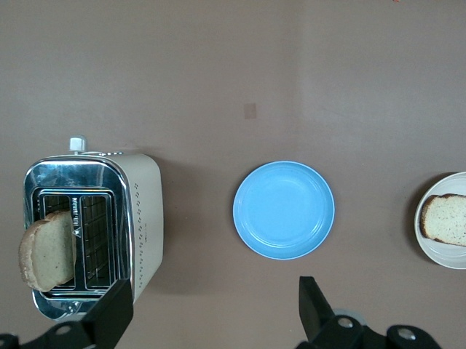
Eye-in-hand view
(1) Is the plate at column 284, row 205 or the bread slice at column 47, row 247 the larger object in real life?
Solution: the plate
(2) If the robot picked up the bread slice and set it down at the plate at column 284, row 205, would the object move farther from the camera or closer to the camera?
Solution: farther
(3) For the toaster to reach the bread slice, which vertical direction in the image does it need to move?
Solution: down
(4) Holding the camera still, in which sideways direction must the toaster be moved to be centred in the image?
Solution: right
